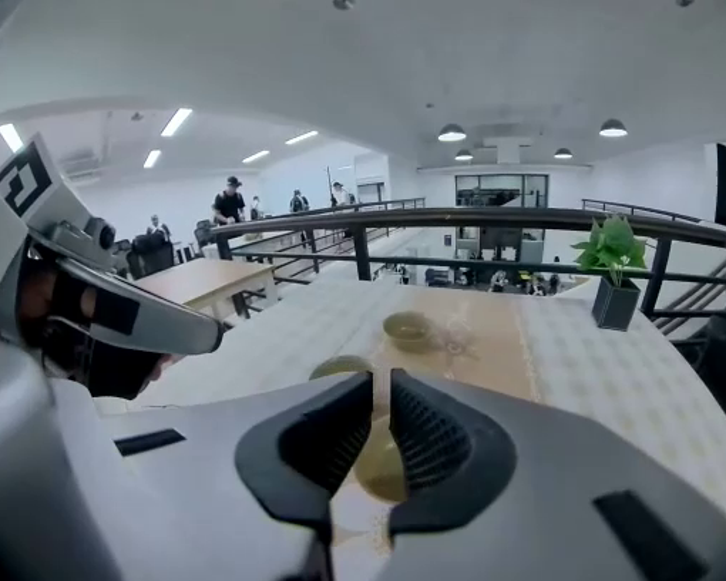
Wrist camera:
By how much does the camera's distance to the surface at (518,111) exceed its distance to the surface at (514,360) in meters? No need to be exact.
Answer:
2.7 metres.
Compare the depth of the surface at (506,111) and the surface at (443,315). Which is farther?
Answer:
The surface at (506,111).
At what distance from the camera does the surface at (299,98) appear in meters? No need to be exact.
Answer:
2.1 metres.
